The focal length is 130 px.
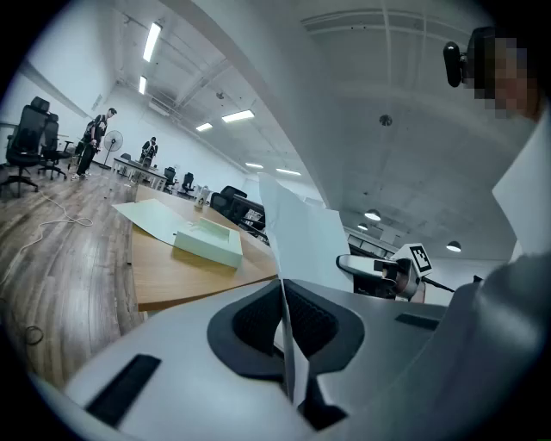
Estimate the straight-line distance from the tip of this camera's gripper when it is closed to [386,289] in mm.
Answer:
204

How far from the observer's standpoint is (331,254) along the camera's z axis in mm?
183

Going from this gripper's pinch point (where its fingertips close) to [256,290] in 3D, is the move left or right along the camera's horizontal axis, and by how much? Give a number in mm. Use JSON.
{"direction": "left", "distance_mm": 21}

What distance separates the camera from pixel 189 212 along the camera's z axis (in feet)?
2.72

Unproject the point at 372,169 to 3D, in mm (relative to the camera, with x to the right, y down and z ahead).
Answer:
(2747, -1382, 3070)

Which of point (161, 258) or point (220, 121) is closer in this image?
point (161, 258)

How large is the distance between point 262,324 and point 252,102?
417.7cm

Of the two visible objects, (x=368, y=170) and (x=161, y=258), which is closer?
(x=161, y=258)

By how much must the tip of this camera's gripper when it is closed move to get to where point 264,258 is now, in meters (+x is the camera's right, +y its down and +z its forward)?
(-0.065, 0.164, 0.558)

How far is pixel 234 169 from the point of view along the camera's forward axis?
615.0cm

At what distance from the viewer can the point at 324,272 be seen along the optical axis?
0.544 ft

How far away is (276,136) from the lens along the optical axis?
3927mm

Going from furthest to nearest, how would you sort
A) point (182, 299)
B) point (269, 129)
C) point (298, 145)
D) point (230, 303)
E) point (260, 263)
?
point (269, 129)
point (298, 145)
point (260, 263)
point (182, 299)
point (230, 303)

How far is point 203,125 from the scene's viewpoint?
3.59 meters

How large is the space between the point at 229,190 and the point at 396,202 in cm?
548.8

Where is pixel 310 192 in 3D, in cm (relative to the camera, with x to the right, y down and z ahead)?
(152.8, -111.4, 554.3)

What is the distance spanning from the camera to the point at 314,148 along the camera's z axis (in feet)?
7.11

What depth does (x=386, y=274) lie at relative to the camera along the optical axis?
161 millimetres

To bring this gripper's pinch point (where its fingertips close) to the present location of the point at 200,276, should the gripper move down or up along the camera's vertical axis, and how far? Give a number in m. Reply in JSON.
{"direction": "down", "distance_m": 0.107}

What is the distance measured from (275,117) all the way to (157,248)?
1.86m

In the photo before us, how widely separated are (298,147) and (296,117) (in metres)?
0.58

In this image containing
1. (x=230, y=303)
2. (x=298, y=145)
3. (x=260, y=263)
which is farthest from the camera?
(x=298, y=145)

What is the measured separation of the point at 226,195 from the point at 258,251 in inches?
40.02

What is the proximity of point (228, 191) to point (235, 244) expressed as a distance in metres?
1.16

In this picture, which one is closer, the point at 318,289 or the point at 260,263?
the point at 318,289

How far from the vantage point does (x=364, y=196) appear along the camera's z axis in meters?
4.39

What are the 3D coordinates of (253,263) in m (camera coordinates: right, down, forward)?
(-0.098, 0.202, 0.557)
